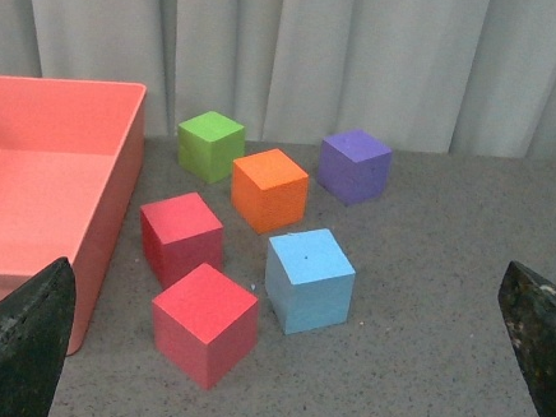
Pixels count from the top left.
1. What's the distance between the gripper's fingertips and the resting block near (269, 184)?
My estimate: 42.6 centimeters.
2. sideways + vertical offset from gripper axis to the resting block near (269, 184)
Go 2.5 centimeters to the right and 19.6 centimeters down.
